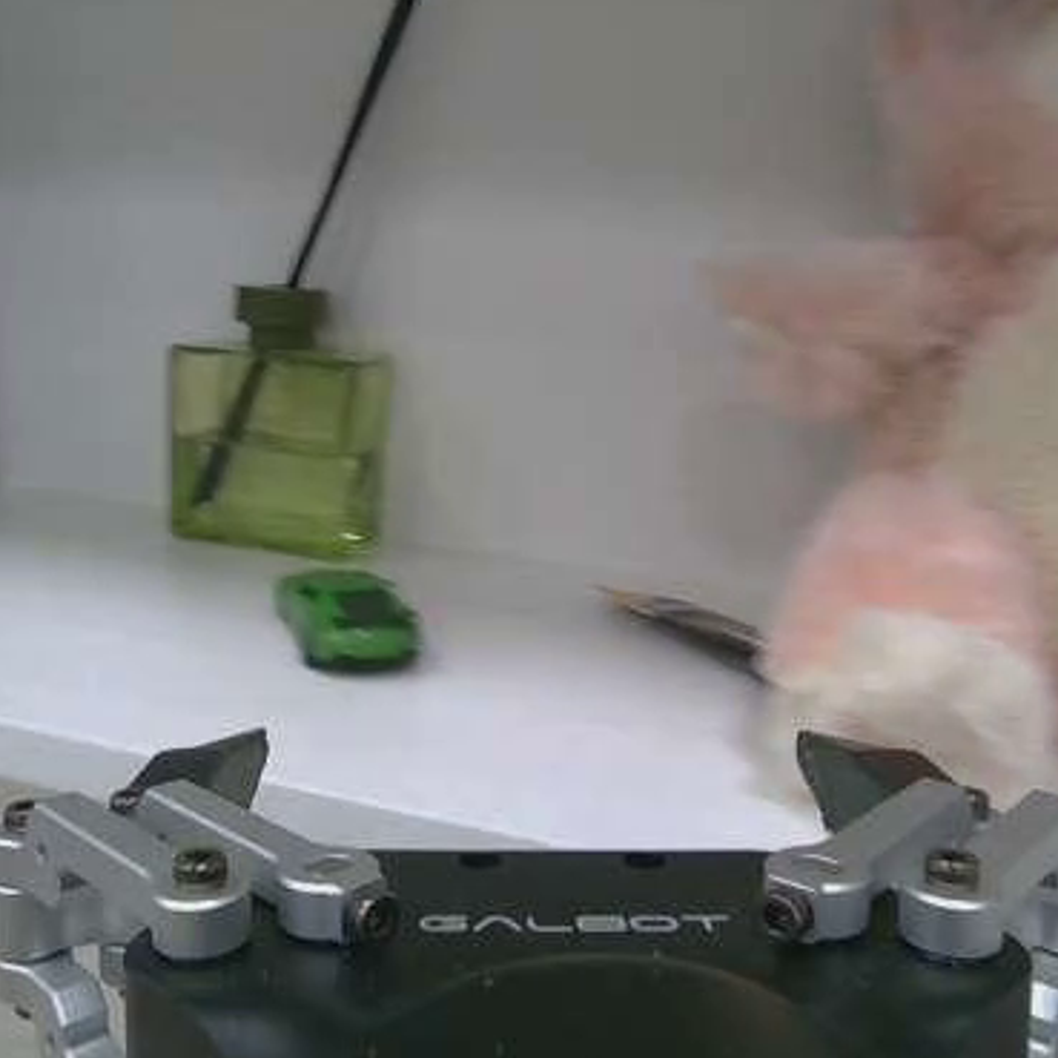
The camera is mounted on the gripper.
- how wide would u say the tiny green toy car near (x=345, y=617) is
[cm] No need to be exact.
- It's about 5 cm across.
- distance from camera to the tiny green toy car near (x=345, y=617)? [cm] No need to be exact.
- The depth is 36 cm.
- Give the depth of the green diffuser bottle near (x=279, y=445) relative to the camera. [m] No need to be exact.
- It's 0.50 m away.
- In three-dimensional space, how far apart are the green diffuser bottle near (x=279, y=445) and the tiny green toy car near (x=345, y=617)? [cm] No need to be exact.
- I get 15 cm.
